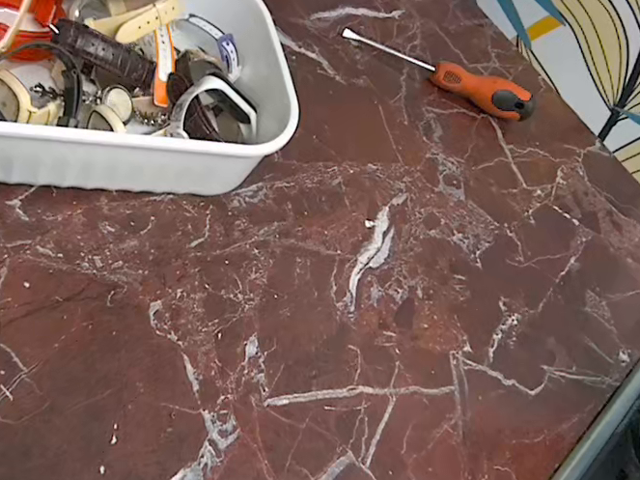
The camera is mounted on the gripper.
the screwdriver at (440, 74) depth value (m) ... 0.633
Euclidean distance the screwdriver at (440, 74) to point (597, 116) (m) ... 0.247
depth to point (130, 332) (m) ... 0.358
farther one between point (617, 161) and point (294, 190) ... point (617, 161)
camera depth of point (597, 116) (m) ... 0.788
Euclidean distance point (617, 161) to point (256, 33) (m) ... 0.446
